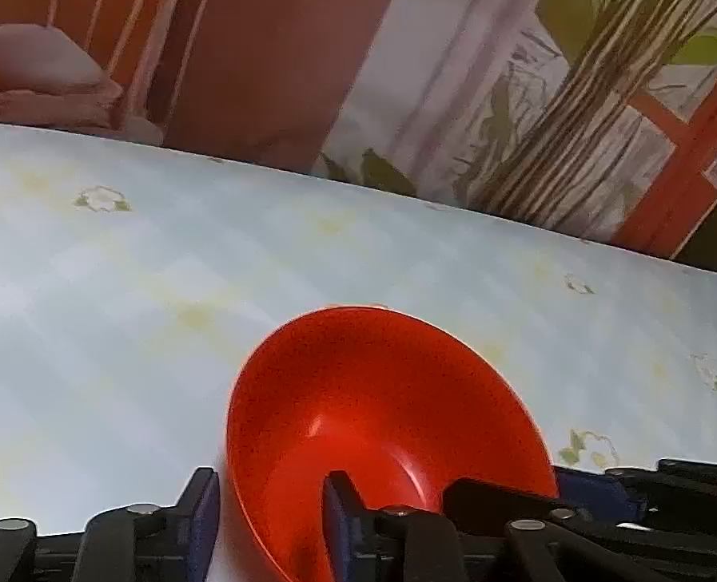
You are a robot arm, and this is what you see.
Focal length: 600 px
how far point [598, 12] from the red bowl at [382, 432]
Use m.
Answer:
0.323
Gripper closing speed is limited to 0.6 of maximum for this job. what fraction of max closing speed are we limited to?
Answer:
0.6 of maximum
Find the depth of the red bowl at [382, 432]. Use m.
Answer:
0.205
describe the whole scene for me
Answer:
A shiny red bowl is tipped toward the camera near dark gripper fingers at the bottom of the view. It's over a surface covered with a pale floral cloth. Behind that is a colorful printed backdrop with reddish-brown, white and green areas.
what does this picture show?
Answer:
A wrist camera view of a red bowl by a dark gripper, over a pale flowered tablecloth.
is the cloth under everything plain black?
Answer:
No, it's a pale cloth with light blue and yellow patches and small white flowers.
